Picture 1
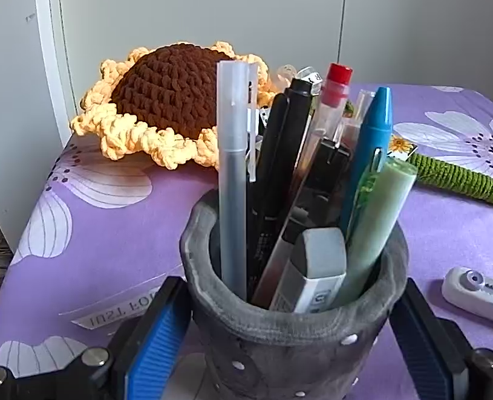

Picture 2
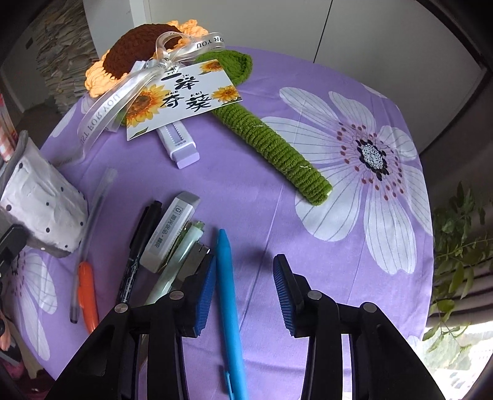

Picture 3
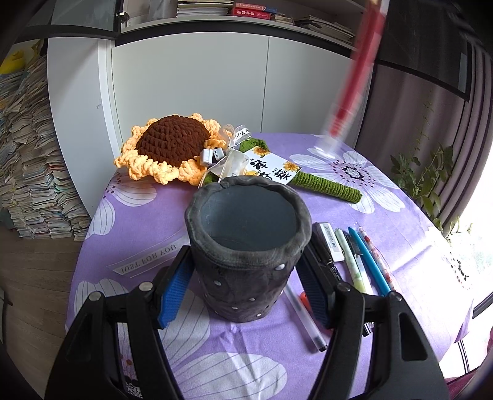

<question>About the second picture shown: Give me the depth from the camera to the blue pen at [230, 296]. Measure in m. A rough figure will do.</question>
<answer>0.12 meters.</answer>
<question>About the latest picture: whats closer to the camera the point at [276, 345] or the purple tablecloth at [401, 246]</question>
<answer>The point at [276, 345].</answer>
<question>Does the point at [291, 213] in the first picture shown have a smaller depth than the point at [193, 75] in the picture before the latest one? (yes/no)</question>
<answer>Yes.</answer>
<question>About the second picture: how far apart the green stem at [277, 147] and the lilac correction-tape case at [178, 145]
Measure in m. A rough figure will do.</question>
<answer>0.08 meters.</answer>
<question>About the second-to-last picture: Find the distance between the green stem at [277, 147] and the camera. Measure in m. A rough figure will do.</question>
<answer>0.14 meters.</answer>
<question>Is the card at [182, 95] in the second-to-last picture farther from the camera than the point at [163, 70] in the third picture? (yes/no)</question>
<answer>No.</answer>
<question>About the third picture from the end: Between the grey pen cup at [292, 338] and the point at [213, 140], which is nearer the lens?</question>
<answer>The grey pen cup at [292, 338].</answer>
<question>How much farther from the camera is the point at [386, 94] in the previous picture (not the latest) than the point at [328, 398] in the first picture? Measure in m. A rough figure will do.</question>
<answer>0.27 meters.</answer>
